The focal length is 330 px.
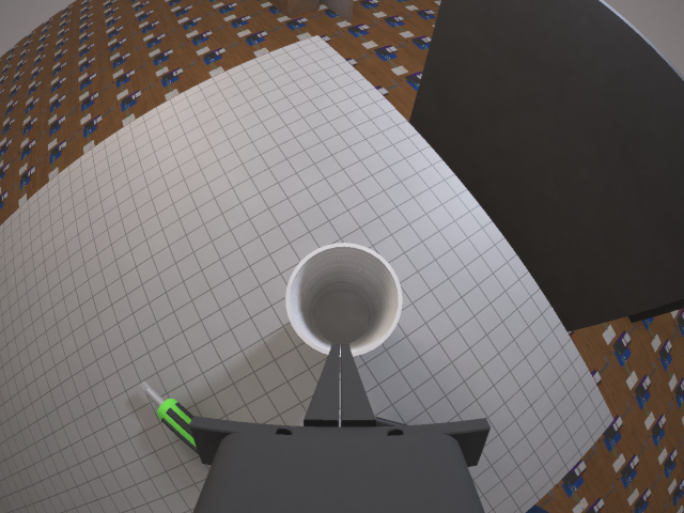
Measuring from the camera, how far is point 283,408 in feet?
0.980

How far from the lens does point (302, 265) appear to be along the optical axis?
0.243m

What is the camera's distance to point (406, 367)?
0.314 metres

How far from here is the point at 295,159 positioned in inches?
15.34

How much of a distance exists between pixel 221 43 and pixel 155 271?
1.861 m

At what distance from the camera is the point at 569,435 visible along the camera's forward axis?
28.5 cm

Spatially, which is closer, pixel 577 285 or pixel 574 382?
pixel 574 382

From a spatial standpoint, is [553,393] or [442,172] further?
[442,172]

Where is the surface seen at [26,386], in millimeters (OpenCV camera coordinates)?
(-425, 175, 282)

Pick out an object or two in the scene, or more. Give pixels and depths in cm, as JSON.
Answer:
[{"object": "cup", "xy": [343, 298], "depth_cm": 33.2}, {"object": "screwdriver", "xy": [172, 416], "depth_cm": 26.5}]

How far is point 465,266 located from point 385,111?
23.0 centimetres

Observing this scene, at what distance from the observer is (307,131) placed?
1.327ft

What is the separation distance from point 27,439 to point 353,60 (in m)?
1.869

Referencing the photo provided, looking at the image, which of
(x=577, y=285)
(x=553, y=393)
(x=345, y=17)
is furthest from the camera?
(x=345, y=17)

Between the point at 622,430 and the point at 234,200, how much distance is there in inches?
66.19

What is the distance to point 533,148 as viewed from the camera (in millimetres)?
571

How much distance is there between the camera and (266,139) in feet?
1.312

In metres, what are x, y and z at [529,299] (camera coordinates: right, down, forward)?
(0.214, 0.049, 0.338)
